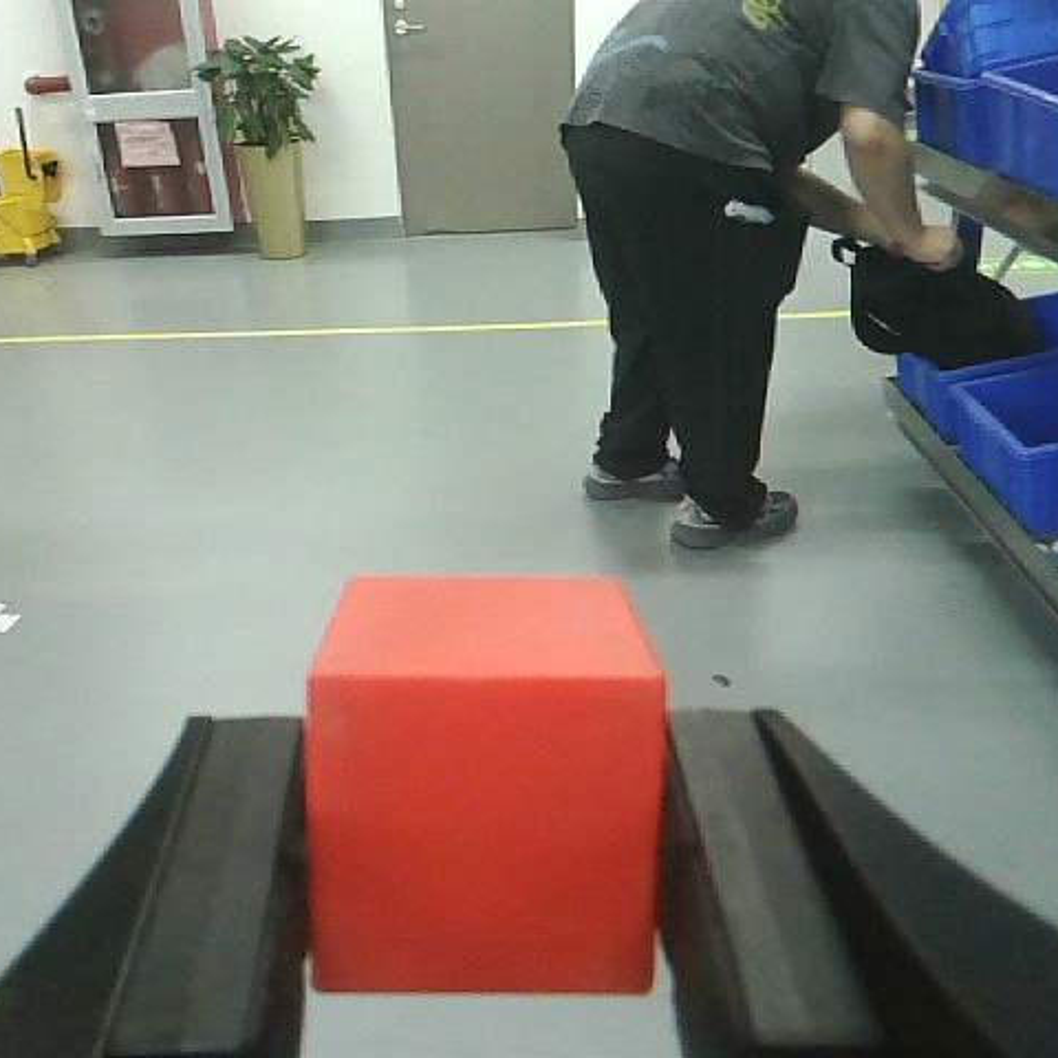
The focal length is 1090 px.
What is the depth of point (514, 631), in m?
0.11
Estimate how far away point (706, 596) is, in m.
2.04
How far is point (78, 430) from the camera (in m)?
3.06
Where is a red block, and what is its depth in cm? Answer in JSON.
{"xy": [488, 717], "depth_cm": 9.9}
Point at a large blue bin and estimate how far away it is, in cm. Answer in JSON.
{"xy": [1032, 417], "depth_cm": 197.0}
